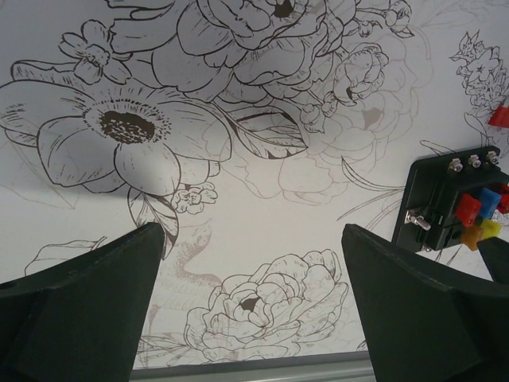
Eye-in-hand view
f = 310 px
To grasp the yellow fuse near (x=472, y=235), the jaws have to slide right.
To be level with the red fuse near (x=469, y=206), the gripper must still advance 3.8 centimetres.
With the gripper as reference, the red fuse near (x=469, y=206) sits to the right.
